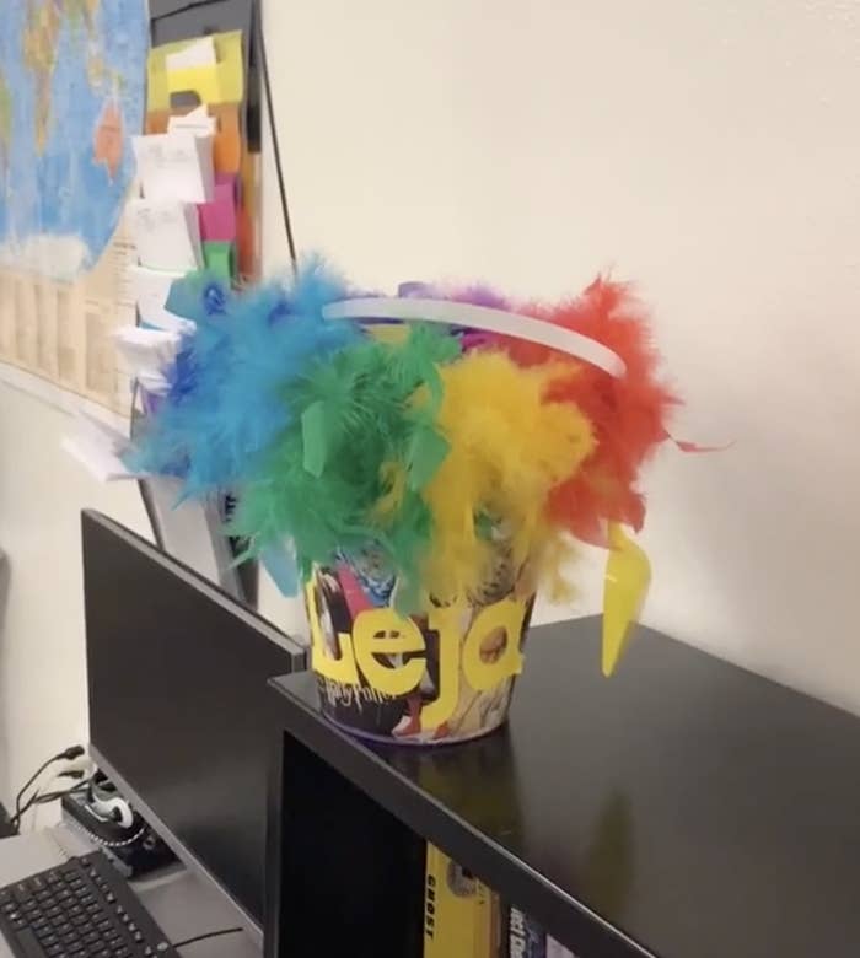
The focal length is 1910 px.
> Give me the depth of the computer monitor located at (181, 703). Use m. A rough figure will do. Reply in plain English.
Relative to the camera, the computer monitor located at (181, 703) sits at a depth of 2.0m.
